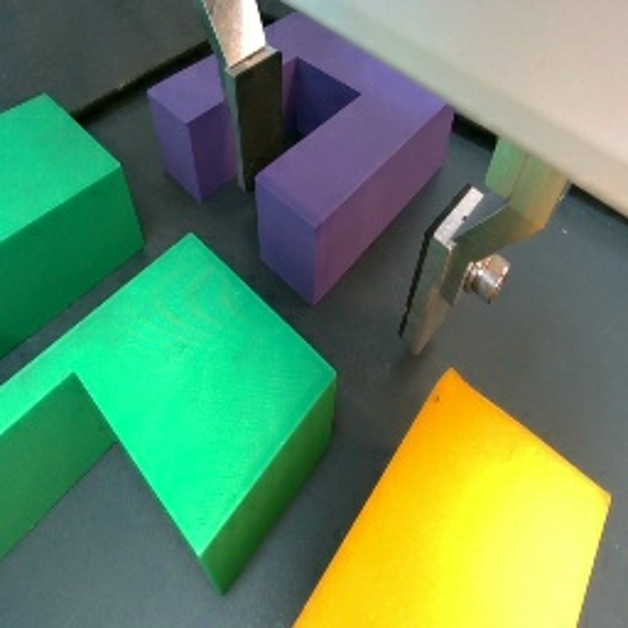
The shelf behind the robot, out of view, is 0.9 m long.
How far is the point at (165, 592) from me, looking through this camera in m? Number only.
0.099

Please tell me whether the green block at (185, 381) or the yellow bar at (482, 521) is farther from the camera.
green block

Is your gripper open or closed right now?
My gripper is open, with its two fingers spread apart.

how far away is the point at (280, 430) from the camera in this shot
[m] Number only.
0.090

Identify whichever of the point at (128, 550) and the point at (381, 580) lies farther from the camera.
point at (128, 550)

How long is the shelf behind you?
The shelf behind me is 0.9 m long.

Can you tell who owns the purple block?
No, I can't tell who owns it from the photo.

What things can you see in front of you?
I can see a purple block with a notch in it, green blocks, a yellow-orange block, a dark grey surface and the two metal fingers of my gripper.

